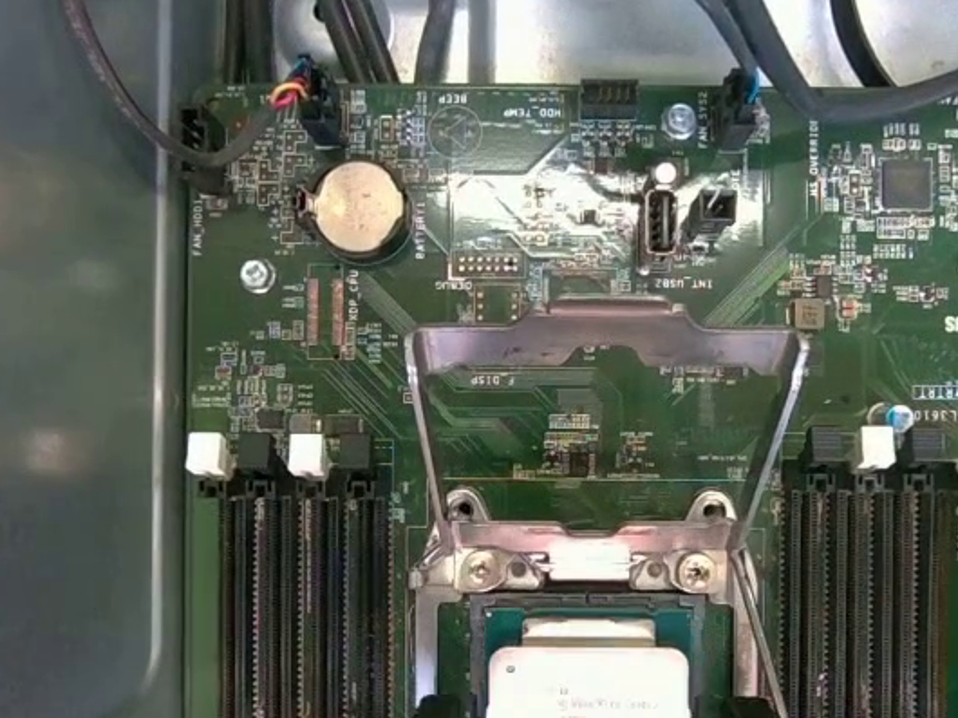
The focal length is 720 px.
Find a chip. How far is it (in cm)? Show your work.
Position in the image: (908, 179)
Opposite edges: (881, 185), (931, 185)
Span in pixels = 931 - 881 = 50 px
Physical span: about 1.2 cm
Depth = focal length * physical span / span in pixels = 720 * 1.2 / 50 = 17.3 cm
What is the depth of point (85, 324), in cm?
13.0
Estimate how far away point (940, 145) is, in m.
0.161
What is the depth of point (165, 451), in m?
0.155
